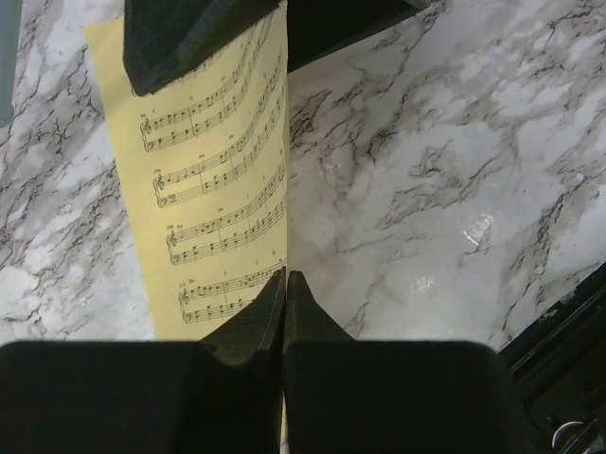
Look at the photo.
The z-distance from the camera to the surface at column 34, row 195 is 271 mm.
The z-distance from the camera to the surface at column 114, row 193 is 266 mm.
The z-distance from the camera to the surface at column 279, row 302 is 108 mm.
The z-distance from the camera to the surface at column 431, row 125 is 250 mm.
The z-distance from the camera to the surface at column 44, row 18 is 272 mm.
